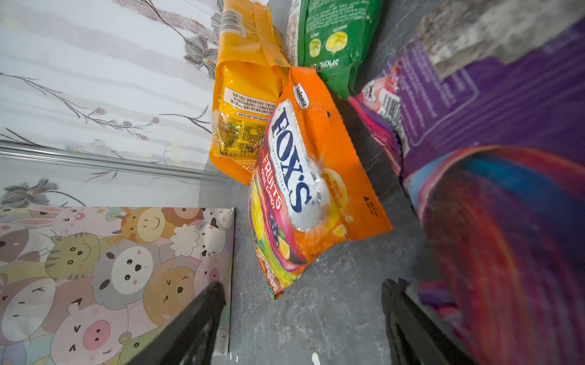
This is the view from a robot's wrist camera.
1. Can you see whether the orange-pink packet @ (304, 176) or the spot at (54, 314) is farther from the camera?
spot at (54, 314)
2. what depth is the spot at (261, 23) at
Use cm. Roughly is fine. Number only.
21
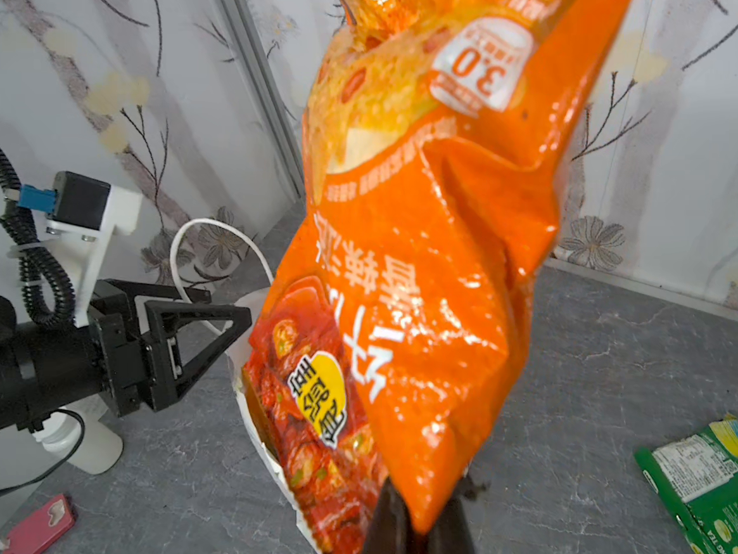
3. Can you see whether the white bottle @ (89, 444) or the orange chip bag @ (438, 221) is farther from the camera?
white bottle
4. what depth is the spot at (687, 336) at
Use cm. Roughly is fine. Number only.
56
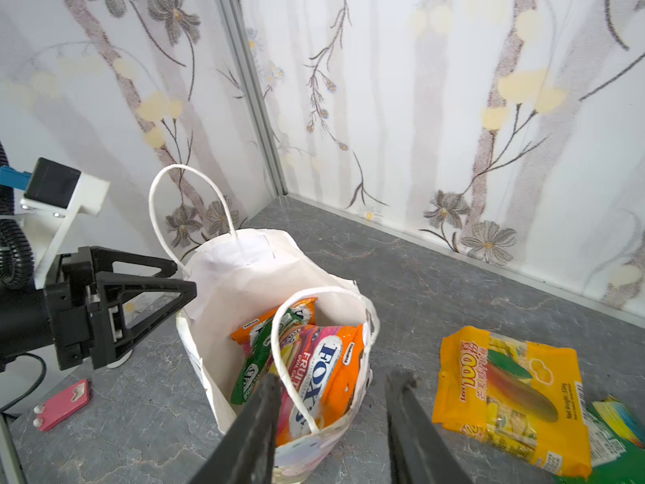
5. Can you see whether the yellow-orange packet @ (510, 398) or the spot at (558, 327) is farther from the camera?
spot at (558, 327)
6. what depth is the spot at (412, 124) at
Use cm. Roughly is fine. Number only.
53
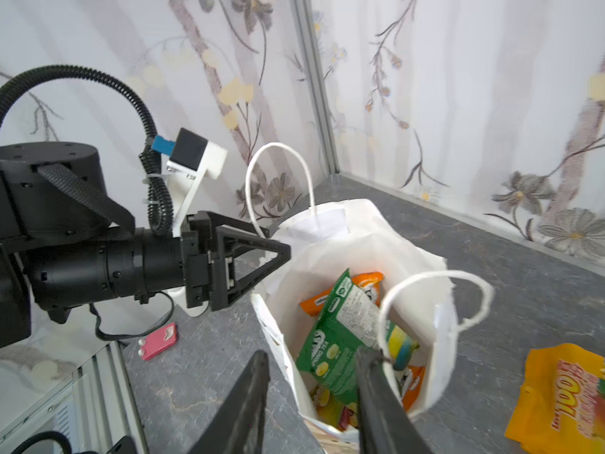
7. Can you see whether the spot at (39, 106) or the green packet @ (342, 334) is farther from the camera?
spot at (39, 106)
8. what depth is the spot at (331, 263) at
Use cm. Roughly is fine. Number only.
38
